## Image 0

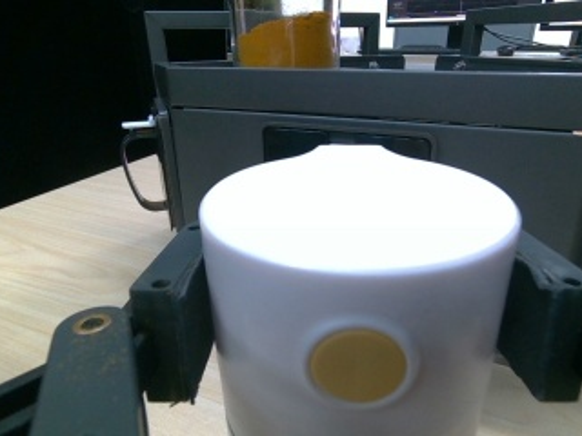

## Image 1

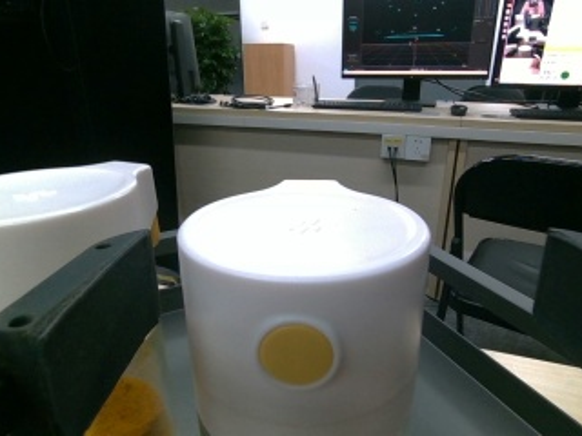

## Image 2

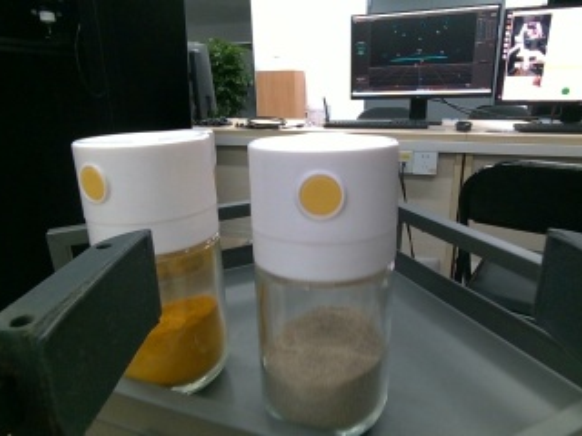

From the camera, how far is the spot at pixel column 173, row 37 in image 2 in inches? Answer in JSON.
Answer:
{"value_in": 55.2}
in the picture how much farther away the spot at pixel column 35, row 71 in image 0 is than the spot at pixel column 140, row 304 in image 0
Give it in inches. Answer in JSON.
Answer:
{"value_in": 46.2}
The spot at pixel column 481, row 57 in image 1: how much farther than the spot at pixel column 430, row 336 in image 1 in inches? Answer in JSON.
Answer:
{"value_in": 49.4}
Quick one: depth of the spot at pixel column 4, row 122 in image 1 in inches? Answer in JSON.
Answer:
{"value_in": 50.6}
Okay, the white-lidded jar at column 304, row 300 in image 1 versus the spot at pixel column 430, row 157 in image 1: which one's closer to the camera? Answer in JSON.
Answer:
{"value": "white-lidded jar at column 304, row 300 in image 1"}
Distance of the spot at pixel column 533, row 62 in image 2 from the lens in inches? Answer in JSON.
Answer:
{"value_in": 58.1}
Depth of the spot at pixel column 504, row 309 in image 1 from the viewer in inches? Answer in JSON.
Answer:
{"value_in": 8.7}
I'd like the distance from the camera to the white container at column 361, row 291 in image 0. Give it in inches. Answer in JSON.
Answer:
{"value_in": 2.2}
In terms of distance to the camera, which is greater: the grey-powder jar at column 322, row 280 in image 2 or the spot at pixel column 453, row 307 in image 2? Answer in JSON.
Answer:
{"value": "spot at pixel column 453, row 307 in image 2"}
